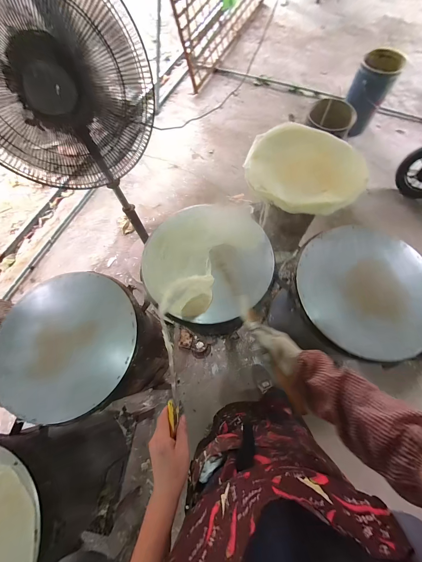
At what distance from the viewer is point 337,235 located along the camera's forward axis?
0.690 meters

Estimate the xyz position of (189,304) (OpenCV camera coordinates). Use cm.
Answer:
(-5.8, 6.3, 60.4)

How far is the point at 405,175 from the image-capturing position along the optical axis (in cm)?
168.2

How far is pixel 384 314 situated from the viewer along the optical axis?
60.1 centimetres

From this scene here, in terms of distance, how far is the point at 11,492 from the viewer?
1.660ft

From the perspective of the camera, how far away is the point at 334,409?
0.393m

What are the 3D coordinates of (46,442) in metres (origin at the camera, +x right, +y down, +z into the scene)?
(-0.463, 0.456, 0.635)

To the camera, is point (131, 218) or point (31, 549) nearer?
point (31, 549)

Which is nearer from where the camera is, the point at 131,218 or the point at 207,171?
the point at 131,218

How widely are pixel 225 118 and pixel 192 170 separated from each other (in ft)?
2.608

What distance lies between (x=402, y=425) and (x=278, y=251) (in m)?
0.831

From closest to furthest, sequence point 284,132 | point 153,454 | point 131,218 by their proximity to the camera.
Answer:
point 153,454
point 284,132
point 131,218

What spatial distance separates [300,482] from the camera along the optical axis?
247mm

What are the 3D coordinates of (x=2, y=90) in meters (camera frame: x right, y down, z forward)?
(-0.545, -0.499, 0.590)

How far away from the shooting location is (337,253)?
65.5cm

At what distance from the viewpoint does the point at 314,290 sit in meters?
0.628

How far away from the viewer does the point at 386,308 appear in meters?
0.603

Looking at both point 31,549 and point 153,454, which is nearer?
point 153,454

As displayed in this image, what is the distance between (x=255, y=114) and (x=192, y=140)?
70.3 centimetres

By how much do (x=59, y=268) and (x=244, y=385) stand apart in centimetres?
148.7

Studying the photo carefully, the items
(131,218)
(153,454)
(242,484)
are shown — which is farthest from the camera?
(131,218)

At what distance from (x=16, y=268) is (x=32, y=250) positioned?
0.538ft

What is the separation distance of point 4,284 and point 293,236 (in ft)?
6.351
